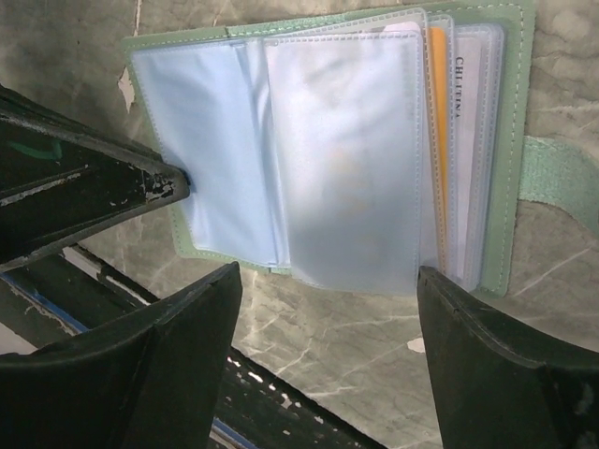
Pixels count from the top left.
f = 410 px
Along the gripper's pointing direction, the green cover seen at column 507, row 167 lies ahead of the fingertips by 1.9 cm.
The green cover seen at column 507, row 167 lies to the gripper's right.
